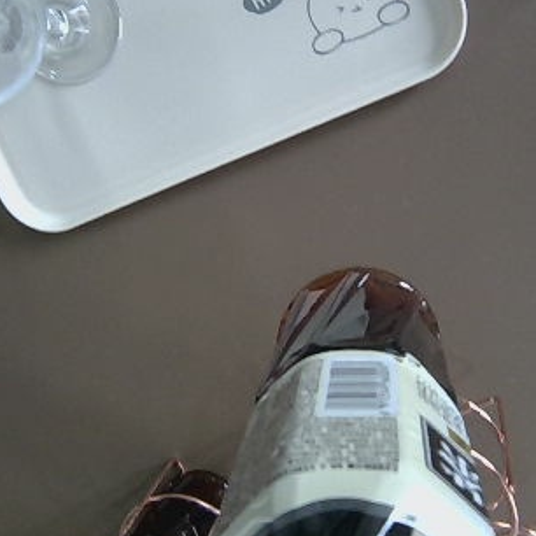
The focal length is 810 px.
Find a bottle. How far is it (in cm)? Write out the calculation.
Location: (380, 440)
Opposite edges: (235, 467), (473, 467)
Apparent size = 473 - 235 = 238 px
Physical size ≈ 5.7 cm
Depth = focal length * physical size / apparent size = 810 * 5.7 / 238 = 19.4 cm
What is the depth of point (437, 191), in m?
0.496
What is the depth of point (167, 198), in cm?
51.4
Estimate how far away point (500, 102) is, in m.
0.479
